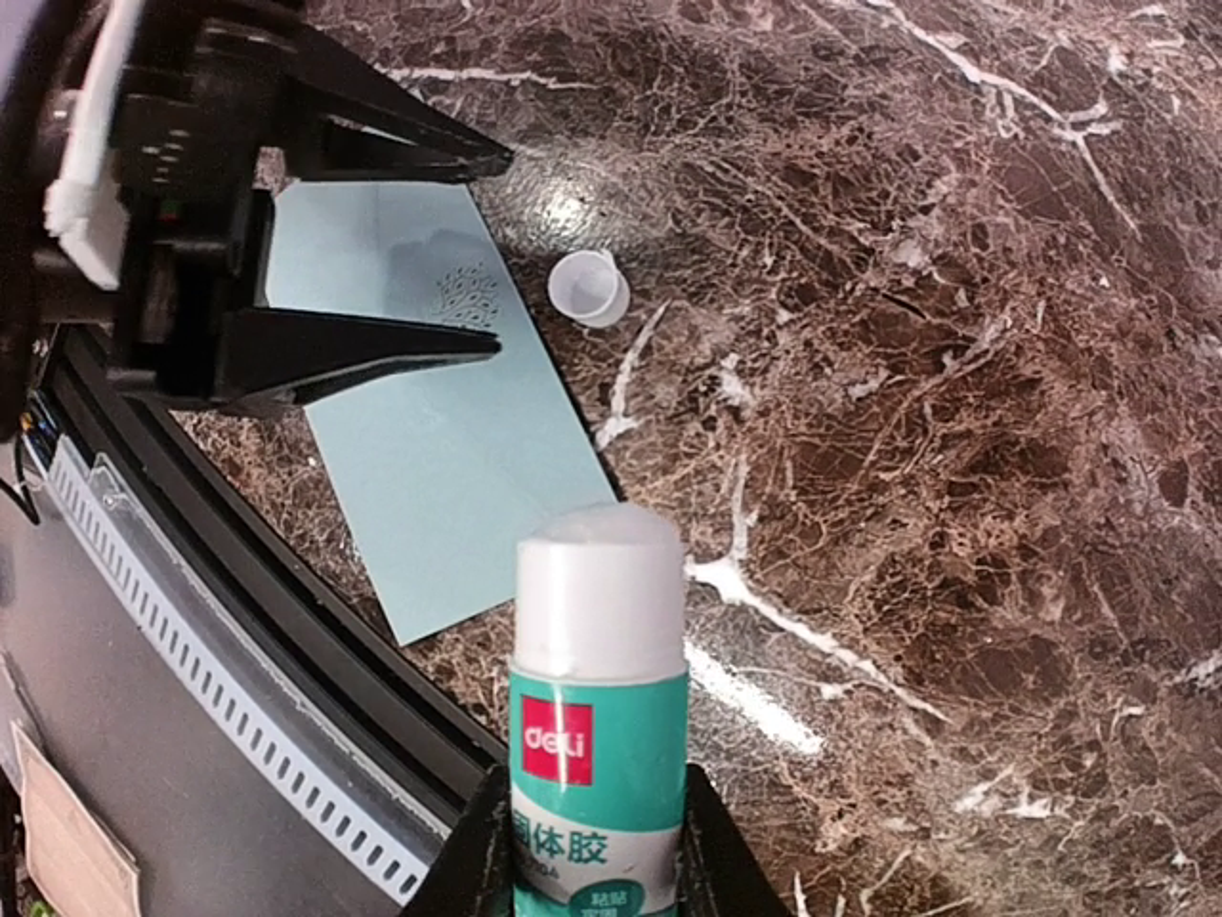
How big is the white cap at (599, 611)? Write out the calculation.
Actual span ~ 2.1 cm
Endpoints: (599, 507), (599, 681)
Apparent span = 681 - 507 = 174 px
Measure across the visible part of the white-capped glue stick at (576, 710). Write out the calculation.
Actual span ~ 2.1 cm
Endpoints: (510, 710), (686, 710)
Apparent span = 686 - 510 = 176 px
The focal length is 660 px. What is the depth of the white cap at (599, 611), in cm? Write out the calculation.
Depth = focal length * actual span / apparent span = 660 * 2.1 / 174 = 8.0 cm
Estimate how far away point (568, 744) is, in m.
0.070
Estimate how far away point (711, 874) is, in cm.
6.5
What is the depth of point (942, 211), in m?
0.199
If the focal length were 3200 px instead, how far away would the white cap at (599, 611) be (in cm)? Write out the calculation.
Depth = focal length * actual span / apparent span = 3200 * 2.1 / 174 = 38.6 cm
